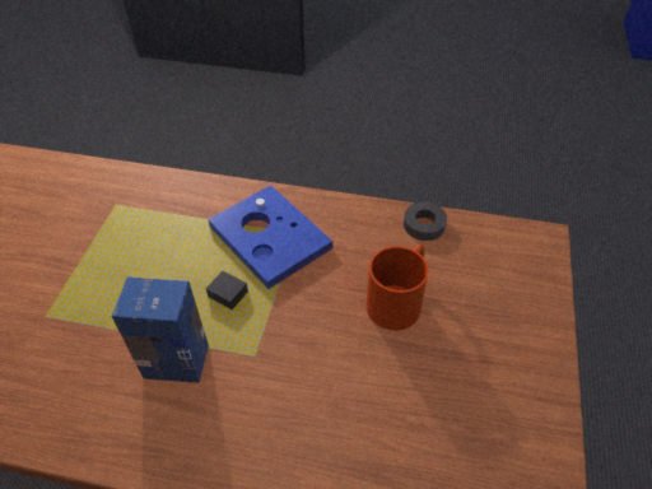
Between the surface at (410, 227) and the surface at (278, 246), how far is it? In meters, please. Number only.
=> 0.21
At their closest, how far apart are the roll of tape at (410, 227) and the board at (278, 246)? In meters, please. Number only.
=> 0.12
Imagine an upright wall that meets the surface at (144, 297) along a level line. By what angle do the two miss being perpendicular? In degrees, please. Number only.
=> 0
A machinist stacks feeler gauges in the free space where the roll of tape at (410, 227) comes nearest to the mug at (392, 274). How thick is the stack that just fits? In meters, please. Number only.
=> 0.07
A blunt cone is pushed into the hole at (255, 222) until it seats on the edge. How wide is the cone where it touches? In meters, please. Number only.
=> 0.04
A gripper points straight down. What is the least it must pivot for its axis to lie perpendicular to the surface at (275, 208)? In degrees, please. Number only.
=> 0
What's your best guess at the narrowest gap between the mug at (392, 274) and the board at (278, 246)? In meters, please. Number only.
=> 0.10
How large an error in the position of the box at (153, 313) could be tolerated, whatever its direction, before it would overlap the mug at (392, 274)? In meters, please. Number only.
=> 0.22
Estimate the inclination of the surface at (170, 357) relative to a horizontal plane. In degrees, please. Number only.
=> 90
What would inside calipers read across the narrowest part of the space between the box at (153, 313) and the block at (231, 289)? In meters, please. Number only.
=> 0.06
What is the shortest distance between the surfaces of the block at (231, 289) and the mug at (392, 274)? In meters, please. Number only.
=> 0.17
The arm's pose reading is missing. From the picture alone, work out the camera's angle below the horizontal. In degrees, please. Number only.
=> 49
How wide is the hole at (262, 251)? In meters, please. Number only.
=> 0.03
